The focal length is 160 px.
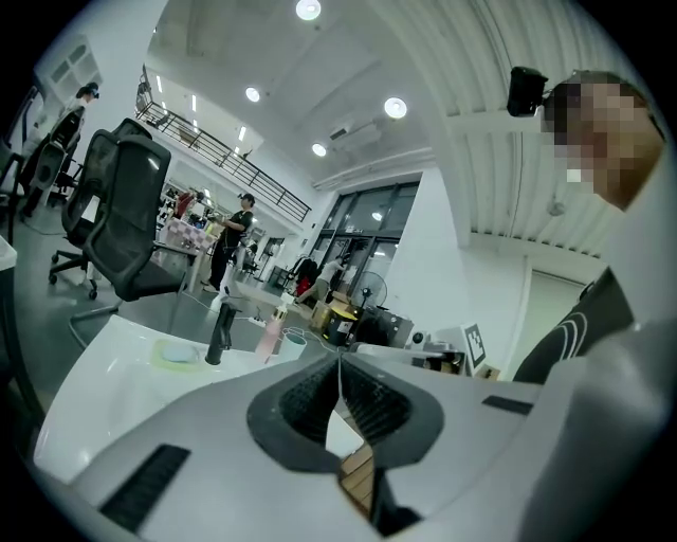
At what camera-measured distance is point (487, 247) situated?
80.64 inches

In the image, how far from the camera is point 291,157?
539.7cm

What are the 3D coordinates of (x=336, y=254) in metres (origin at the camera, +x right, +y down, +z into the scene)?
(-0.063, -0.535, 4.939)

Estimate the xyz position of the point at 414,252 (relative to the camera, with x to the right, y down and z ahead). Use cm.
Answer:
(147.8, -37.9, 295.6)

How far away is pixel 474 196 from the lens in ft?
5.377

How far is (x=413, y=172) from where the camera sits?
368.1 cm

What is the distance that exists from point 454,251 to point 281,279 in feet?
16.326

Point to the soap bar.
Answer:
[179, 353]

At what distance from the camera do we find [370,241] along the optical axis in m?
4.157

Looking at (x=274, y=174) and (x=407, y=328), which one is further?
(x=274, y=174)

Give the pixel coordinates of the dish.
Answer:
(159, 359)

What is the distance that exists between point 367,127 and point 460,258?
13.616 ft

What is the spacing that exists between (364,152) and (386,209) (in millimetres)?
2165

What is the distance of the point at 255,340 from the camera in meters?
1.527

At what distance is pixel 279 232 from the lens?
6.292 m

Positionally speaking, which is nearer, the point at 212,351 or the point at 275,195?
the point at 212,351

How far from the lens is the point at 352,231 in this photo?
15.722ft

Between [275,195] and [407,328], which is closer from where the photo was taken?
[407,328]

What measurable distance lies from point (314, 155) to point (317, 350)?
6.248 m
